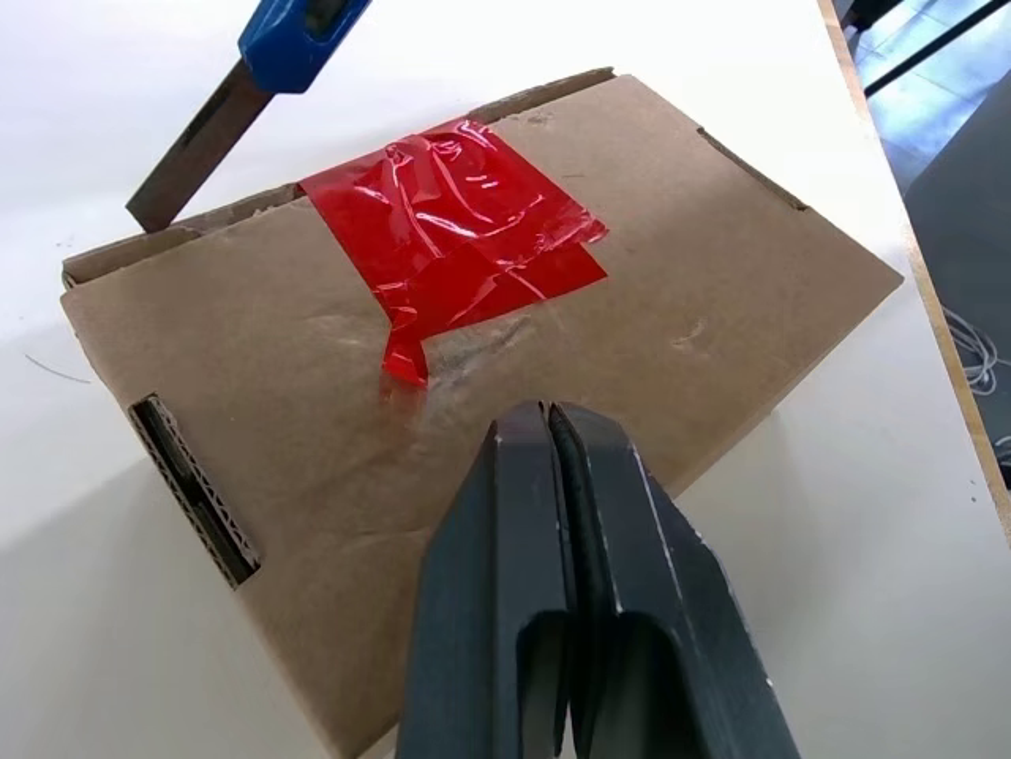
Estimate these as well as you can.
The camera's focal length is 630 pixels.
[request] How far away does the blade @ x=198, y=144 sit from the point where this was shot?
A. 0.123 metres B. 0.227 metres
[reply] A. 0.123 metres
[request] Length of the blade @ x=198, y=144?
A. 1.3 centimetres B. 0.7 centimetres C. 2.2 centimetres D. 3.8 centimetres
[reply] D. 3.8 centimetres
